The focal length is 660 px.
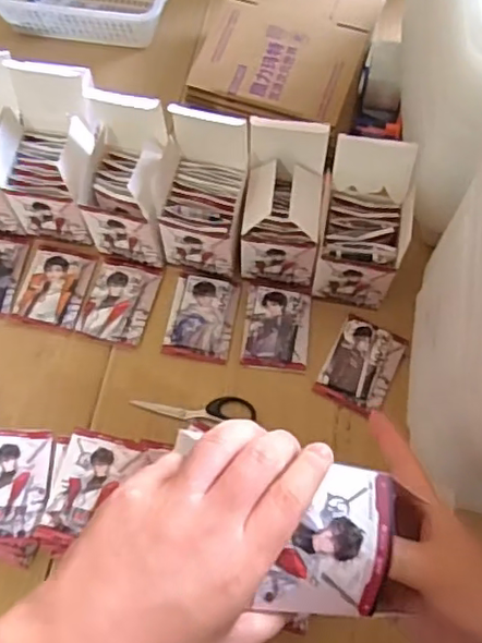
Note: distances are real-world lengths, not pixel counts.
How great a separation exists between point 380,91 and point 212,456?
26.44 inches

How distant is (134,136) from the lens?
2.324 feet

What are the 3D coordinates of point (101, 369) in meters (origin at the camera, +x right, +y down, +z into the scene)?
(-0.154, 0.053, 0.740)

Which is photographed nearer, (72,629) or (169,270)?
(72,629)

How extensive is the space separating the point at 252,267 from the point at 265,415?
0.166m

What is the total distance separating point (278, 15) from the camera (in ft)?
2.711

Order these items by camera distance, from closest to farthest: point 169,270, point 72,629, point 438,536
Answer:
point 72,629
point 438,536
point 169,270

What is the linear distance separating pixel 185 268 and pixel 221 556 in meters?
0.518

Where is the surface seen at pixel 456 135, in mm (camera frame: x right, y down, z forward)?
(192, -166, 574)

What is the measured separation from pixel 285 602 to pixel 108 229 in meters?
0.491

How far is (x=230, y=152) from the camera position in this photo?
76.8 cm

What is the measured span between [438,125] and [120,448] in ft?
1.415

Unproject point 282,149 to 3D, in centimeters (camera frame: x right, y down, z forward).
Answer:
(4.4, -18.1, 68.1)

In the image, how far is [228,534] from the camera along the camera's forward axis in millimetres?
303

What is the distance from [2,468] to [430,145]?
20.11 inches

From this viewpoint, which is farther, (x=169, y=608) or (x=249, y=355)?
(x=249, y=355)

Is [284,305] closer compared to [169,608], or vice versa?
[169,608]

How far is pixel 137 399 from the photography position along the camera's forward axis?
0.729m

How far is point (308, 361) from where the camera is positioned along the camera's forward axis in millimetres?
740

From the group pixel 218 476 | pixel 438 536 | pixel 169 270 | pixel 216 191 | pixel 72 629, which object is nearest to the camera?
pixel 72 629

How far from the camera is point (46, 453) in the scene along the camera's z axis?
643 millimetres

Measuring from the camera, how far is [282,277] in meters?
0.764

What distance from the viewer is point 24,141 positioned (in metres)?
0.747
